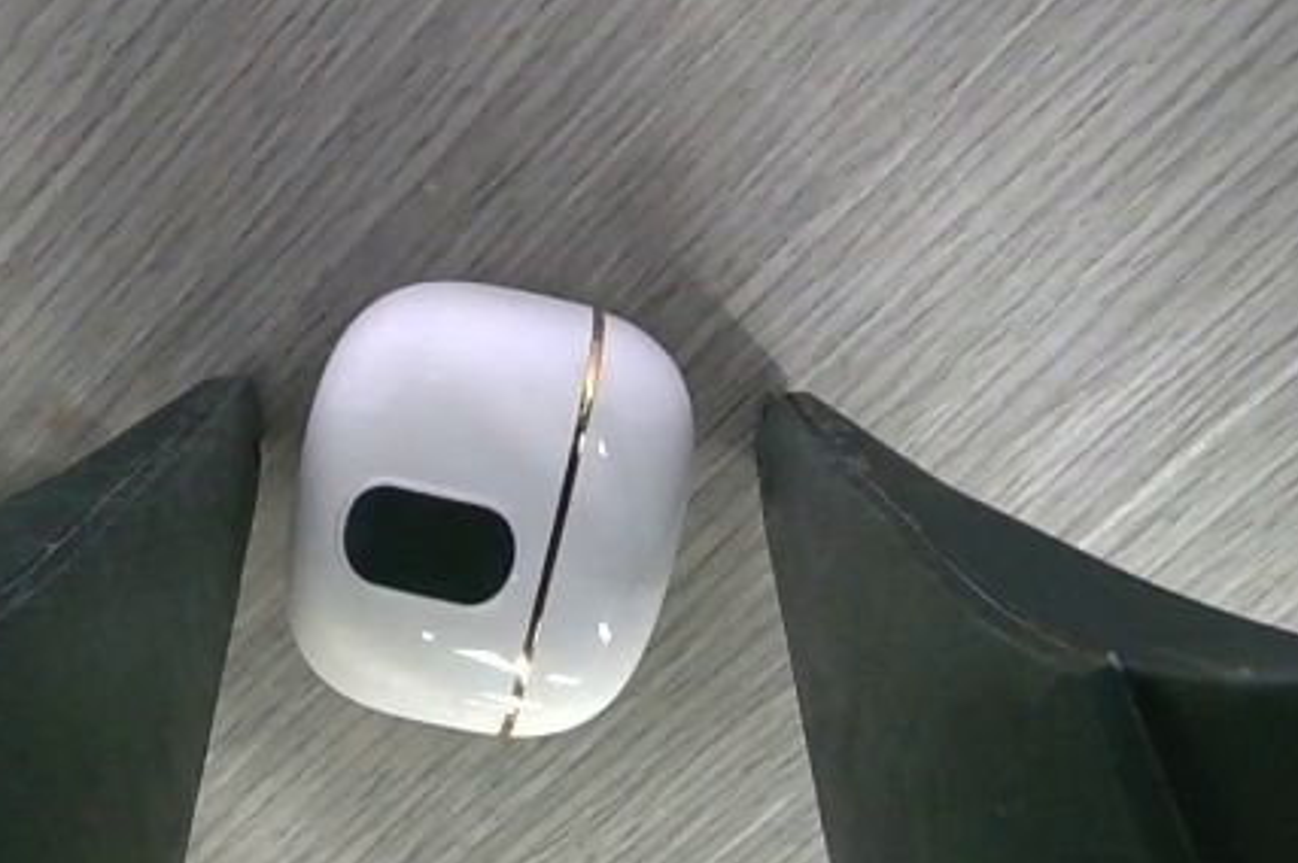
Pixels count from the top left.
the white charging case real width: 42 millimetres.
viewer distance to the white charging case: 128 millimetres.
